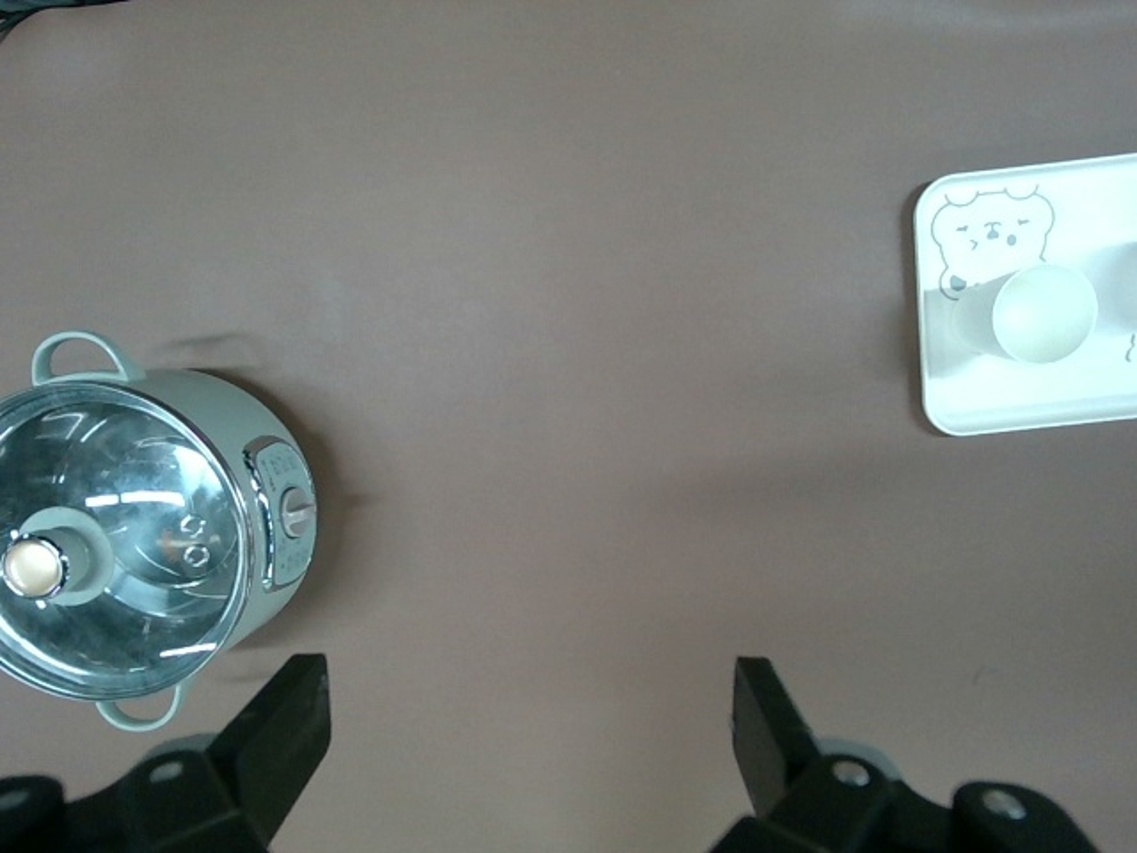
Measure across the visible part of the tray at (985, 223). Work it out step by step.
Physical span ~ 22.1 cm
Edge pixels: (1024, 168), (1035, 427)
Span in the image = sqrt((1035 - 1024)**2 + (427 - 168)**2) = 259 px
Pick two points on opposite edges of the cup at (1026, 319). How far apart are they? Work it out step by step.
Physical span ~ 7.1 cm
Edge pixels: (1012, 275), (1041, 362)
Span in the image = sqrt((1041 - 1012)**2 + (362 - 275)**2) = 92 px
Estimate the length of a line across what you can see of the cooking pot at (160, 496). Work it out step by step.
Physical span ~ 26.9 cm
Edge pixels: (54, 694), (207, 375)
Span in the image = sqrt((207 - 54)**2 + (694 - 375)**2) = 354 px
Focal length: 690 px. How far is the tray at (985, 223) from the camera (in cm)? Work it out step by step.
Depth = focal length * physical span / span in the image = 690 * 22.1 / 259 = 58.9 cm
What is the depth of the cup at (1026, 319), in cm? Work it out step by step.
Depth = focal length * physical span / span in the image = 690 * 7.1 / 92 = 53.2 cm
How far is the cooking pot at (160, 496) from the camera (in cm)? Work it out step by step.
Depth = focal length * physical span / span in the image = 690 * 26.9 / 354 = 52.4 cm
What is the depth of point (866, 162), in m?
0.58
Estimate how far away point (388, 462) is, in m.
0.63
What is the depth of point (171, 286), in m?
0.61
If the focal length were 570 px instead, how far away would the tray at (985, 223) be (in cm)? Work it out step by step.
Depth = focal length * physical span / span in the image = 570 * 22.1 / 259 = 48.6 cm
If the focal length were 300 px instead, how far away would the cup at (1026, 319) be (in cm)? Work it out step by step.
Depth = focal length * physical span / span in the image = 300 * 7.1 / 92 = 23.2 cm
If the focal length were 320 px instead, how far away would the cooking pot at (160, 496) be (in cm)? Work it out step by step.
Depth = focal length * physical span / span in the image = 320 * 26.9 / 354 = 24.3 cm
